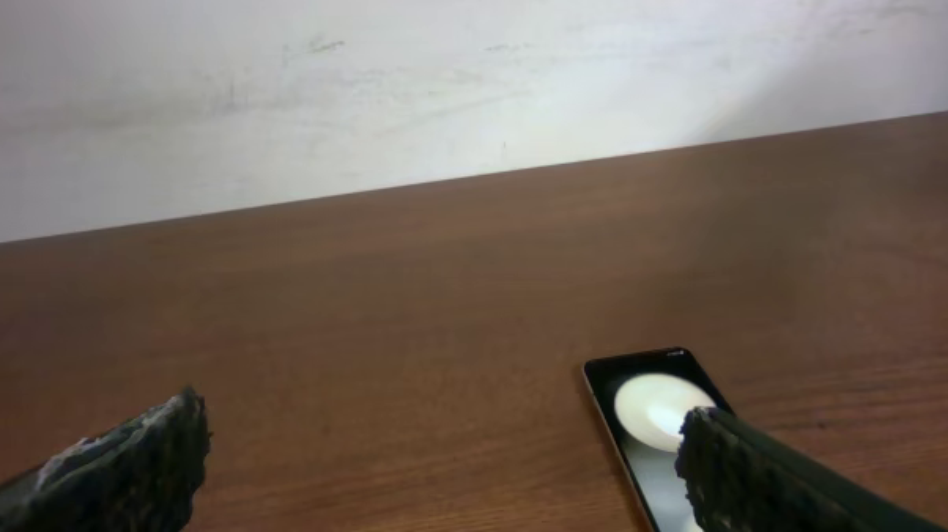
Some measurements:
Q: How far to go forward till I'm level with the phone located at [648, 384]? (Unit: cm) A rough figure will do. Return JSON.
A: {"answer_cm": 17}
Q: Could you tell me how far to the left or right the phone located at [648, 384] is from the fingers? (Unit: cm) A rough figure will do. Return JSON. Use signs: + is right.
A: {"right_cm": 12}
